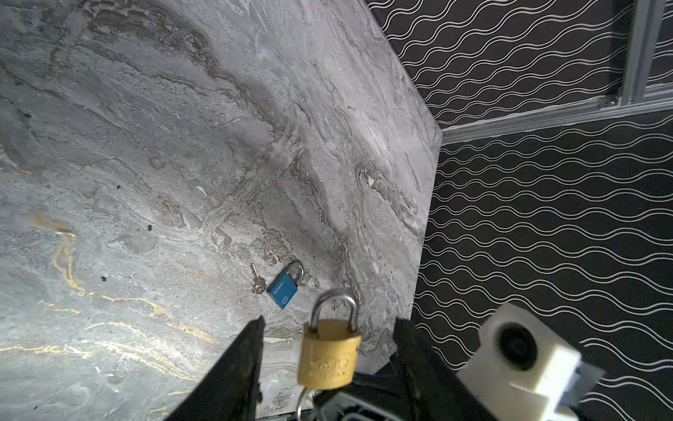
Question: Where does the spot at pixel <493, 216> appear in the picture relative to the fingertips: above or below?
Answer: above

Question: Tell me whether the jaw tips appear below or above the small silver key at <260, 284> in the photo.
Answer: below

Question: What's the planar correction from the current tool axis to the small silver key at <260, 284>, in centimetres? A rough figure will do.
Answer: left 10 / down 16

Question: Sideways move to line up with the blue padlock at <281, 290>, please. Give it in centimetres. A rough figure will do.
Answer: left 7

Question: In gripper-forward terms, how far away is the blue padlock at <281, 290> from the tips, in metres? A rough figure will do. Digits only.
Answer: 0.19

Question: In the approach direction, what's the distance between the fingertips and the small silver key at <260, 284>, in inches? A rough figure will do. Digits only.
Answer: 7

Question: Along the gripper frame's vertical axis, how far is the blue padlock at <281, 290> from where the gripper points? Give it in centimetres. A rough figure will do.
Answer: down 18

